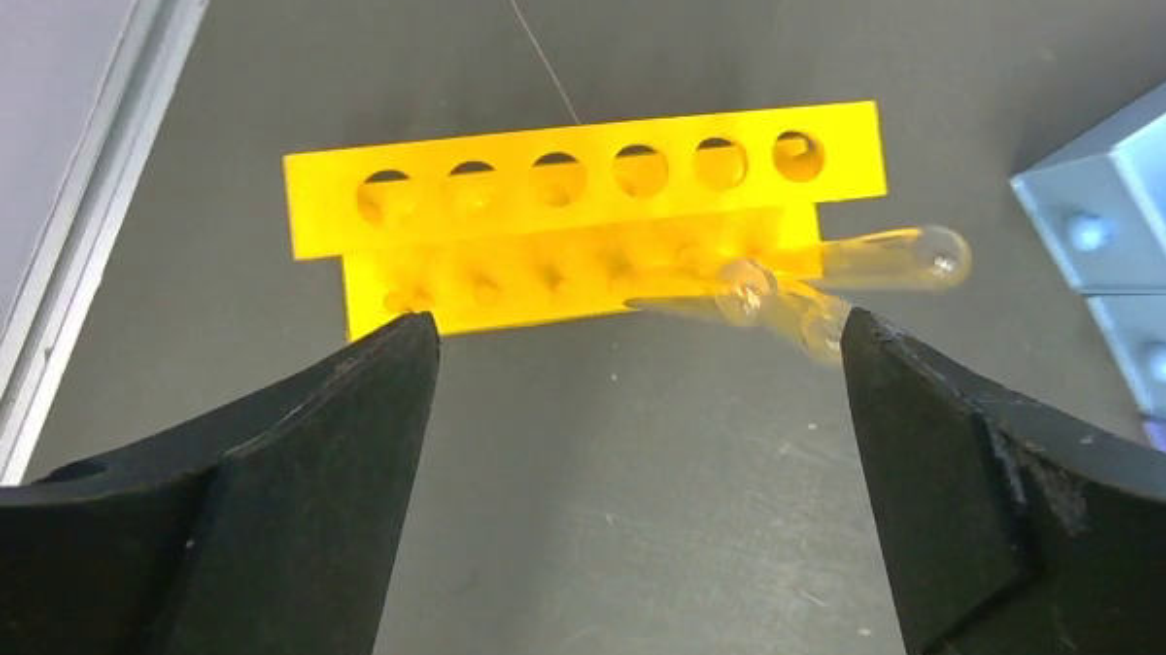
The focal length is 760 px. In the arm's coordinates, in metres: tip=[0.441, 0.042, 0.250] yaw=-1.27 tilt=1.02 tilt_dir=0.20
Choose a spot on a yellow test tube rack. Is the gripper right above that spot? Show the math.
Yellow test tube rack: pixel (525, 228)
Where the gripper would land: (569, 337)
Offset right in the picture ≈ -0.022 m
Offset up in the picture ≈ 0.040 m
Picture right, in the arm's axes = (cos(yaw), sin(yaw)) = (cos(-1.27), sin(-1.27)) = (0.296, -0.955)
Picture up, in the arm's axes = (-sin(yaw), cos(yaw)) = (0.955, 0.296)
Move = offset right × picture right + offset up × picture up = -0.022 × (0.296, -0.955) + 0.040 × (0.955, 0.296) = (0.032, 0.033) m
New position = tip + move = (0.441, 0.042) + (0.032, 0.033) = (0.473, 0.075) m
Distance to move = √(0.032² + 0.033²) = 0.046 m
Lined up (within 0.02 m)? 0.046 ≥ 0.02, so no
